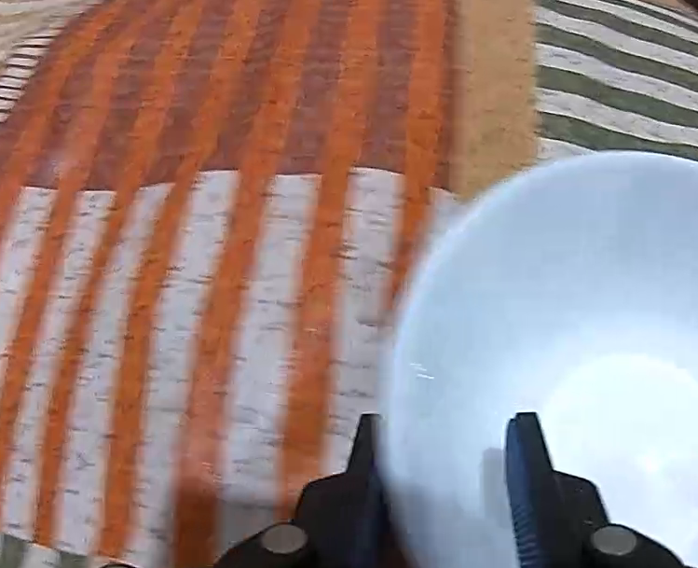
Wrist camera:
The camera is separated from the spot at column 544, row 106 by 19.2 centimeters.
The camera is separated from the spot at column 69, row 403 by 14.0 centimeters.
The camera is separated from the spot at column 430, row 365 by 11.8 centimeters.
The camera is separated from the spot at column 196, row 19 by 20.4 centimeters.
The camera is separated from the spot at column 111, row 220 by 16.6 centimeters.
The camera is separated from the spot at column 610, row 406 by 14.3 centimeters.
